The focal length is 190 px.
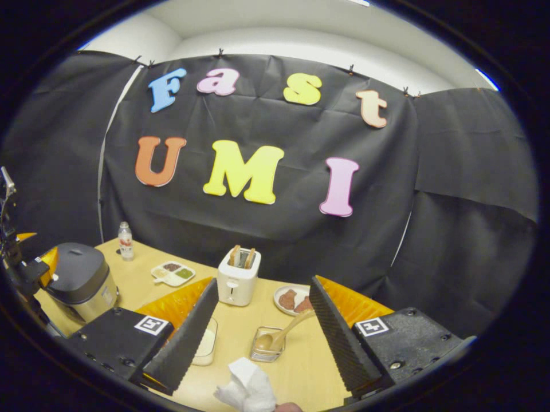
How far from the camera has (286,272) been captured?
0.922m

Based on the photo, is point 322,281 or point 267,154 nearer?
point 322,281

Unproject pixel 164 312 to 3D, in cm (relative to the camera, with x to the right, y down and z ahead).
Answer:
(-6.3, 6.9, 7.7)

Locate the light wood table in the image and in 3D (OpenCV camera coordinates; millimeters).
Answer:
[244,320], at (-95, 425, 501)

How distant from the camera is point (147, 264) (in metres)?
0.671

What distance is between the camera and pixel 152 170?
33.41 inches

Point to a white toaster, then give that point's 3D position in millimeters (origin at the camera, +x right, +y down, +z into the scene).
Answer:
[237, 280], at (-116, 266, 540)

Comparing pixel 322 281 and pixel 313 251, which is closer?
pixel 322 281

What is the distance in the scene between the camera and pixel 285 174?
900 millimetres

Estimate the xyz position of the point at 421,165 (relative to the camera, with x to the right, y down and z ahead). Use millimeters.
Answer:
(842, -268, 798)

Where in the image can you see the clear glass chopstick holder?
(267, 345)

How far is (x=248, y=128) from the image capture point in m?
0.883

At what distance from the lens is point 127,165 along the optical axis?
32.23 inches

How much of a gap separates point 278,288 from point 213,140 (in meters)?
0.862

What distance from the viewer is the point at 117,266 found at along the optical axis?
55.6 cm

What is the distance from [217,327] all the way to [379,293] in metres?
0.926

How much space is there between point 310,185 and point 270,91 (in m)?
0.630

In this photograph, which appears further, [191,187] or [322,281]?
[191,187]

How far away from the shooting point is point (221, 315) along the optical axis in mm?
501

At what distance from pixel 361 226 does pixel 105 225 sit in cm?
155.7
